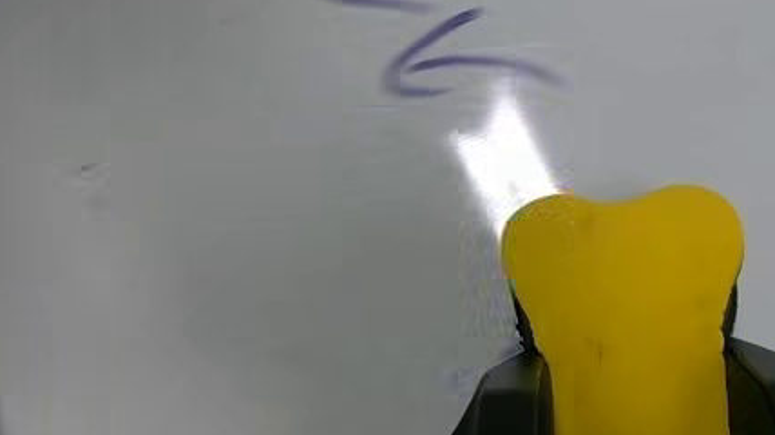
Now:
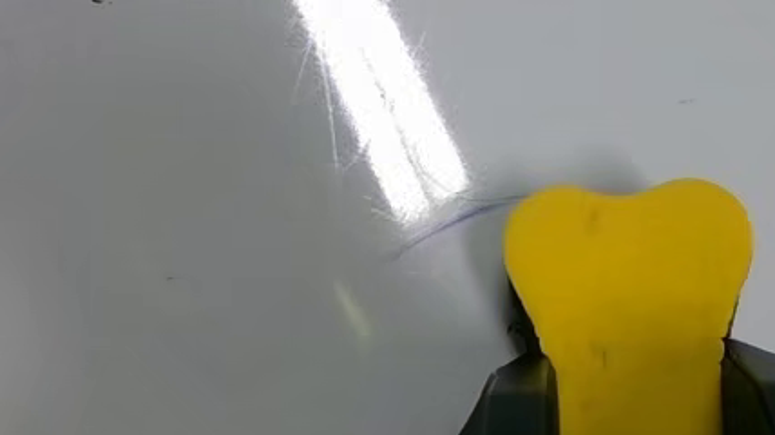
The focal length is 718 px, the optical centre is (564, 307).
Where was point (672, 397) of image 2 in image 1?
moved
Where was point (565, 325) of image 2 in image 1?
moved
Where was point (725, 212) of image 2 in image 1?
moved
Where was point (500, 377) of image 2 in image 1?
on the gripper
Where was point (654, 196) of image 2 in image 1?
moved
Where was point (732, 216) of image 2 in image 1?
moved
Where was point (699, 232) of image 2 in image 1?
moved
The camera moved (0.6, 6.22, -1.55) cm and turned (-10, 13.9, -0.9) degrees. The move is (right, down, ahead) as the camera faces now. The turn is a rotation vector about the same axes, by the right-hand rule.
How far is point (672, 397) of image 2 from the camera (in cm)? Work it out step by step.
Same point in image 1: it moved, so can't triangulate
Depth ~ 9.2 cm
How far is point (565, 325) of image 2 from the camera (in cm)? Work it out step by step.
Same point in image 1: it moved, so can't triangulate
Depth ~ 9.4 cm
